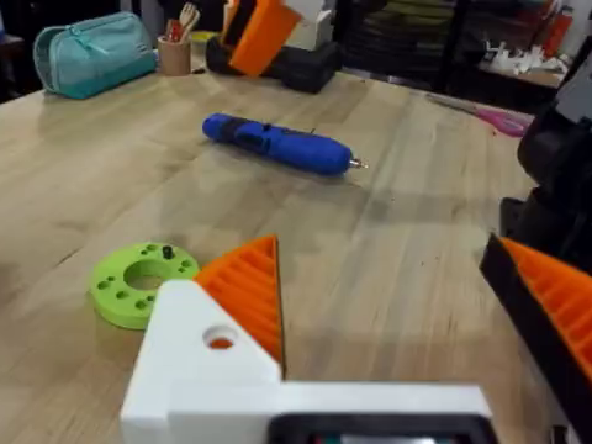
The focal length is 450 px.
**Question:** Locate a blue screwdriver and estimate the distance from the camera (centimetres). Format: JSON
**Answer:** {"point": [275, 138], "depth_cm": 58}

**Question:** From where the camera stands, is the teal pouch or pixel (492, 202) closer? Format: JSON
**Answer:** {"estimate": "pixel (492, 202)"}

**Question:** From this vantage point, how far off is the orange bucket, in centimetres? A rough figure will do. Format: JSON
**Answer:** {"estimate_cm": null}

